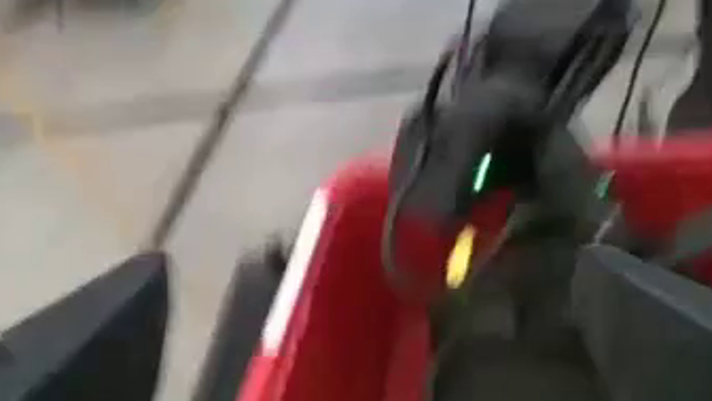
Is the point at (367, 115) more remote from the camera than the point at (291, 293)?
yes

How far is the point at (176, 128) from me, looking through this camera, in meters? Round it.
3.03

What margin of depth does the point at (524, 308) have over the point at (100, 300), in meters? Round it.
0.42

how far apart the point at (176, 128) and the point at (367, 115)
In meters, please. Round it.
0.90

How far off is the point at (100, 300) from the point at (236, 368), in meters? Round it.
0.67

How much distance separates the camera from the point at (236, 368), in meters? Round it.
0.73

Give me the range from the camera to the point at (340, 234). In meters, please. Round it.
0.59

